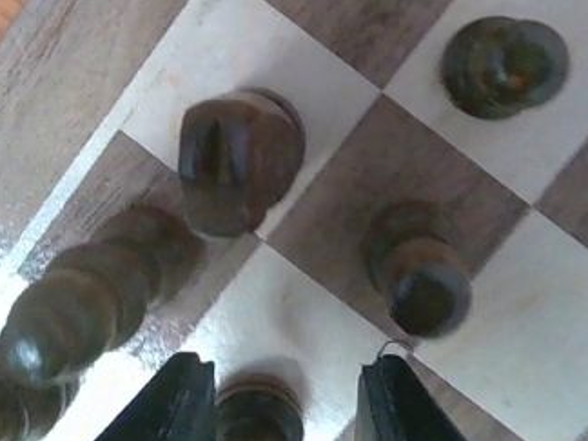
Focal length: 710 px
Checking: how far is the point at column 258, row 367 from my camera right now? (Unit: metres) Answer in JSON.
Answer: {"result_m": 0.121}
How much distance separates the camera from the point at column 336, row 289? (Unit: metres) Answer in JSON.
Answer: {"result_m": 0.117}
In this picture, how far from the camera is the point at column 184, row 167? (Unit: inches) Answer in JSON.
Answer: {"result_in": 3.1}
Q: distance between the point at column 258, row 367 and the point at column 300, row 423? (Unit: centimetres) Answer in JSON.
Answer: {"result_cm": 1.1}
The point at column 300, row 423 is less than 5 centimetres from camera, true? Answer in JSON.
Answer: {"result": false}
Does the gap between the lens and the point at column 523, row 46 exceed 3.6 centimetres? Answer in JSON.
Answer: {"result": true}
